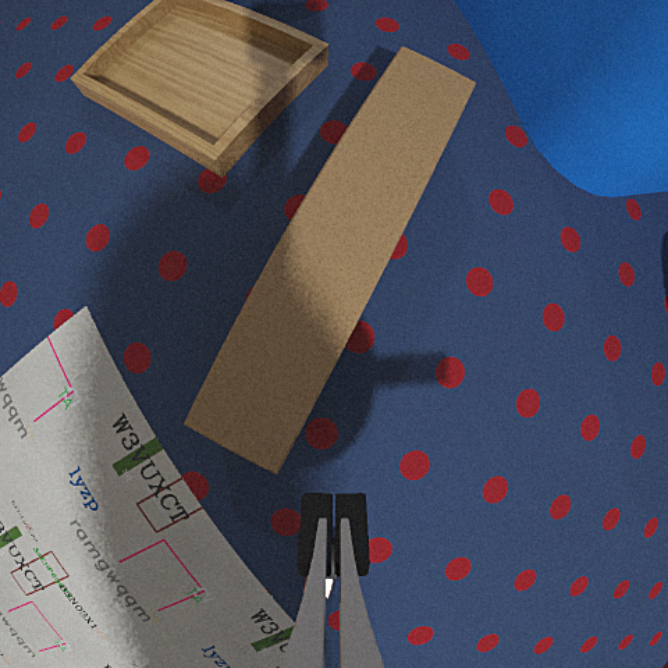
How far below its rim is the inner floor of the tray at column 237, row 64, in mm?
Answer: 12
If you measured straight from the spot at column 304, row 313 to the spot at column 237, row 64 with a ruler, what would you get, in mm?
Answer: 147
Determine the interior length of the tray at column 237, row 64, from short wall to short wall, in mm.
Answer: 101
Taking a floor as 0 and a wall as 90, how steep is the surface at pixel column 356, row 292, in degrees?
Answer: 0
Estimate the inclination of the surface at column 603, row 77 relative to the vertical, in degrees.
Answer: 0
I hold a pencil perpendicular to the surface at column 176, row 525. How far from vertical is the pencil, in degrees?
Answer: 0
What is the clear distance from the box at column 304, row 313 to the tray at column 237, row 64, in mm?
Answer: 38
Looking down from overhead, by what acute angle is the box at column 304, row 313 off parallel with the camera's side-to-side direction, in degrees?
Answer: 63
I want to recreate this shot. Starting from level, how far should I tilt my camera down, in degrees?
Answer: 85
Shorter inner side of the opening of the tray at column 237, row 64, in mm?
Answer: 74
